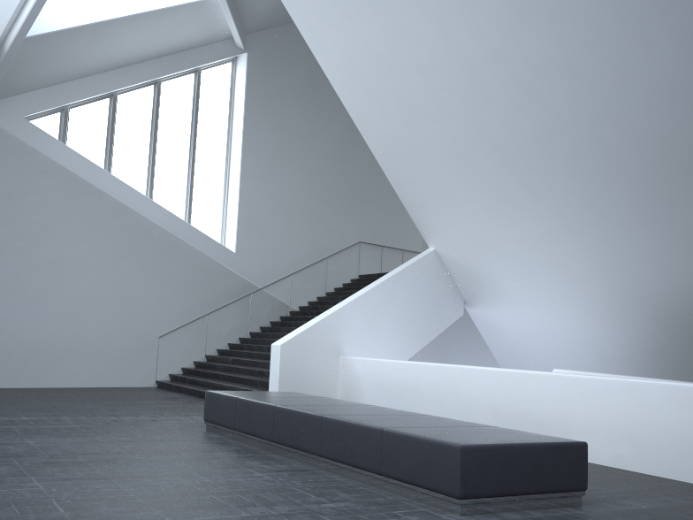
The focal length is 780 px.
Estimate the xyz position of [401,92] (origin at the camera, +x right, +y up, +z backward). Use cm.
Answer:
(99, 302, -1412)

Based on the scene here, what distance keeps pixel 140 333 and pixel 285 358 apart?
673 cm

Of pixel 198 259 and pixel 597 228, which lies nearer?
pixel 597 228

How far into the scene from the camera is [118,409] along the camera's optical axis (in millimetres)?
13763

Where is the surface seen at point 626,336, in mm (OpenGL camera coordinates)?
(5328, -1455, -15200)

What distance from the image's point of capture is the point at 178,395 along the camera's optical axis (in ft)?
57.2

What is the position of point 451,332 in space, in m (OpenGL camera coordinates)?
(3.50, -2.41, -26.49)

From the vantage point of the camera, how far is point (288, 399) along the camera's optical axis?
10503 millimetres

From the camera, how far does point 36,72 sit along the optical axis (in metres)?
17.2

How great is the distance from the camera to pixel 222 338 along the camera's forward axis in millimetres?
21515

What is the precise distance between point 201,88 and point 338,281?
24.2 feet

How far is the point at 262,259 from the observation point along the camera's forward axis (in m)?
22.7

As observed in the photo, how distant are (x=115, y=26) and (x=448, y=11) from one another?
9.50 m

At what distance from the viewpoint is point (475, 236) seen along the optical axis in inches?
657

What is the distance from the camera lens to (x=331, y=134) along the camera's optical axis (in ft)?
82.1

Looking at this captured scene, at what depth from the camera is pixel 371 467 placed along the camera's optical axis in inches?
299

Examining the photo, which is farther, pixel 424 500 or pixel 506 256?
pixel 506 256

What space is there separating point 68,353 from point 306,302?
7.85 metres

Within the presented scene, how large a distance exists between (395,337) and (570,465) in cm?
1034

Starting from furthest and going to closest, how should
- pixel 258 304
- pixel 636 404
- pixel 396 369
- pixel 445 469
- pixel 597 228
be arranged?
pixel 258 304, pixel 396 369, pixel 597 228, pixel 636 404, pixel 445 469

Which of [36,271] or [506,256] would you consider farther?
[36,271]

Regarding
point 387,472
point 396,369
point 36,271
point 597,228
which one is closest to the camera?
point 387,472

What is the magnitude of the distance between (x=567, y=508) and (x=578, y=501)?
0.72 ft
